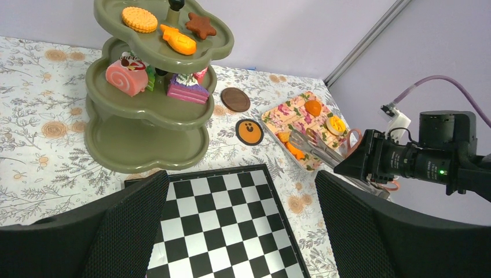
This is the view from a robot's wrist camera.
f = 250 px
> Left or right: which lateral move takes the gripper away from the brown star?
right
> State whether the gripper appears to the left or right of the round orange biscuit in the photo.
right
